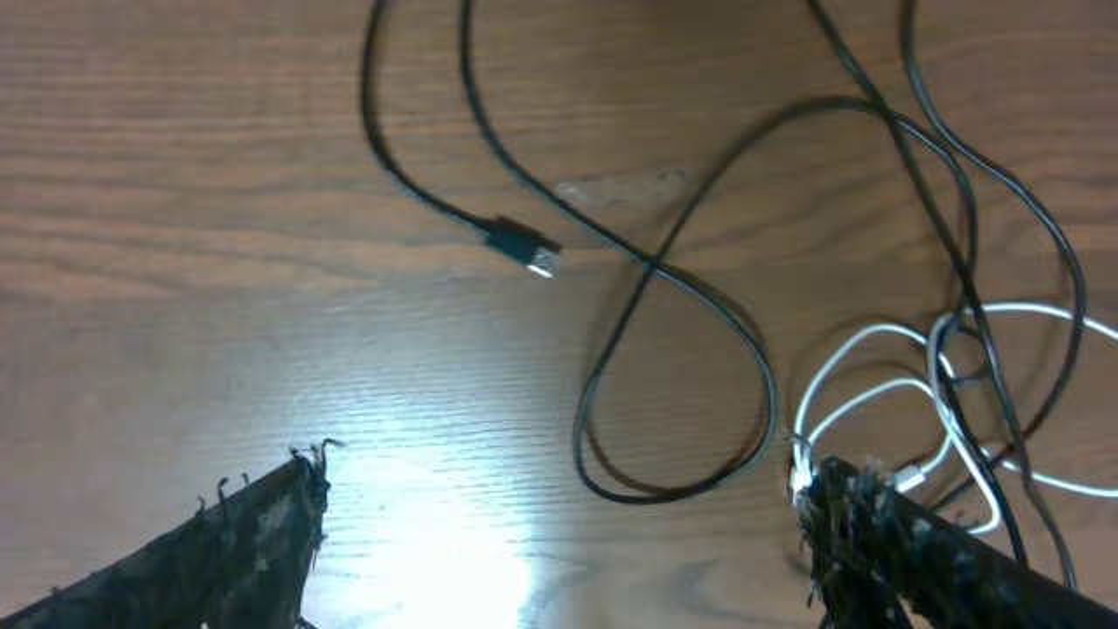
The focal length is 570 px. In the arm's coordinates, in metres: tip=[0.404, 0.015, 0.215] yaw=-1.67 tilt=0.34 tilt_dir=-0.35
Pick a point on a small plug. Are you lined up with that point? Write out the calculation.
Small plug: at (514, 238)
Going straight down, the gripper lands at: (520, 334)
Error right in the picture ≈ -0.003 m
Error up in the picture ≈ 0.053 m
Picture right, in the arm's axes = (cos(yaw), sin(yaw)) = (cos(-1.67), sin(-1.67)) = (-0.099, -0.995)
Picture up, in the arm's axes = (-sin(yaw), cos(yaw)) = (0.995, -0.099)
Move = error right · picture right + error up · picture up = -0.003 · (-0.099, -0.995) + 0.053 · (0.995, -0.099) = (0.053, -0.002) m
Goal = tip + move = (0.404, 0.015) + (0.053, -0.002) = (0.457, 0.013) m
Length of the move = √(0.053² + (-0.002)²) = 0.053 m
Lined up (within 0.02 m)? 0.053 ≥ 0.02, so no
